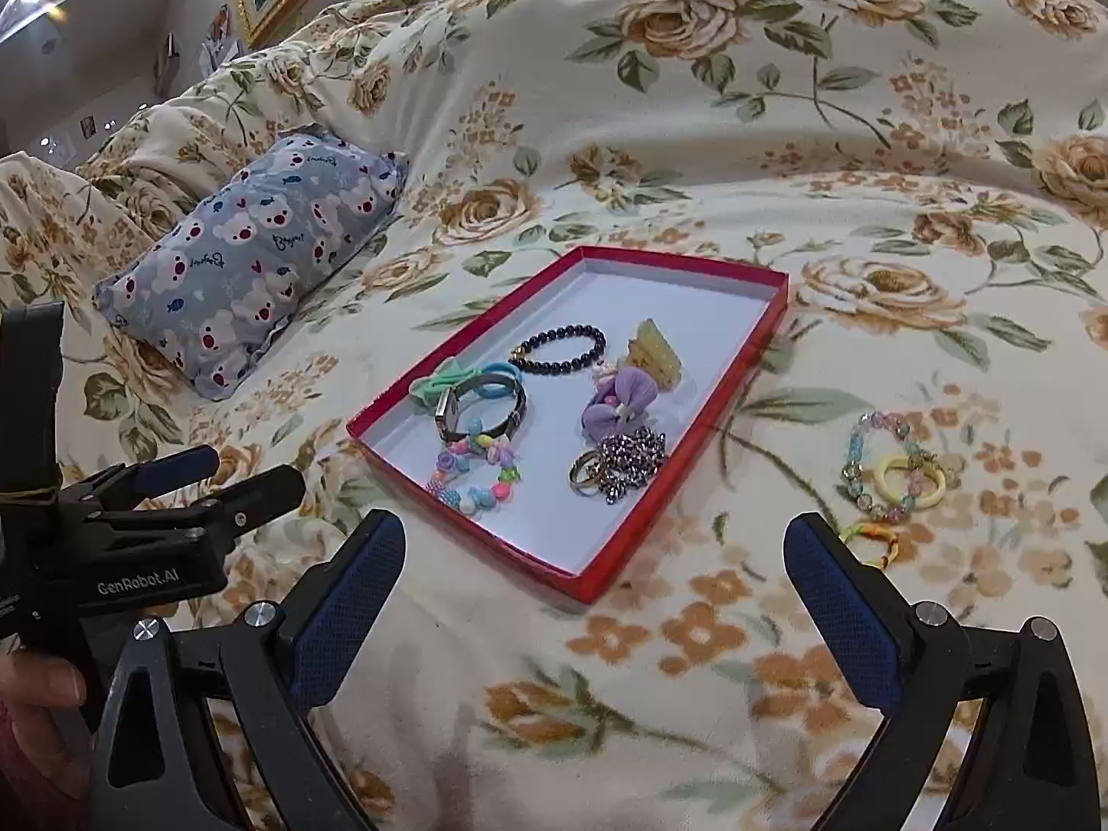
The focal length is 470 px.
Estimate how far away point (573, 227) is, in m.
0.59
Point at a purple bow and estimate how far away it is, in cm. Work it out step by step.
Location: (621, 397)
Endpoints: (594, 441), (640, 369)
Apparent span = sqrt((640 - 594)^2 + (441 - 369)^2) = 85 px
Actual span ≈ 5.0 cm
Depth = focal length * actual span / apparent span = 470 * 5.0 / 85 = 27.6 cm
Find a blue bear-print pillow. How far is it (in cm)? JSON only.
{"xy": [221, 283], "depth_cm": 52.3}
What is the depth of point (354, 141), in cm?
77.6
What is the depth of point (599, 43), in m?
0.53
